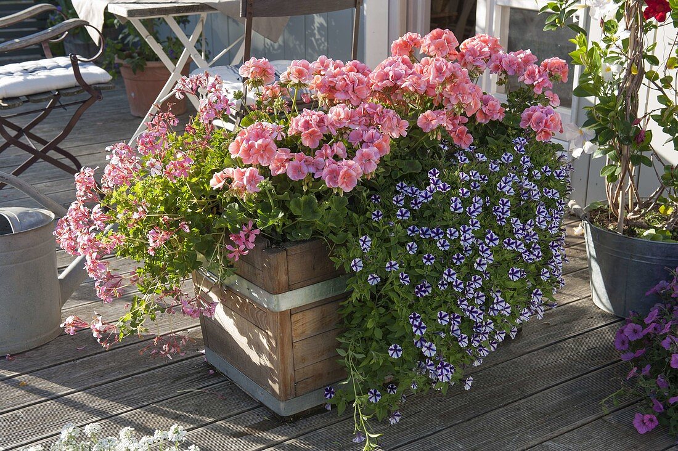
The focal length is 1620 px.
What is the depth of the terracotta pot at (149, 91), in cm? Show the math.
Edges: (118, 60), (185, 111)
Actual size ≈ 31.6 cm
Size in pixels = √((185 - 118)² + (111 - 60)²) = 84 px
Distance = focal length × actual size / size in pixels = 1620 × 31.6 / 84 = 609.4 cm
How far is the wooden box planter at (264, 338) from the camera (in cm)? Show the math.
Edges: (285, 243), (285, 416)
Actual size ≈ 32.3 cm
Size in pixels = 416 - 243 = 173 px
Distance = focal length × actual size / size in pixels = 1620 × 32.3 / 173 = 302.5 cm
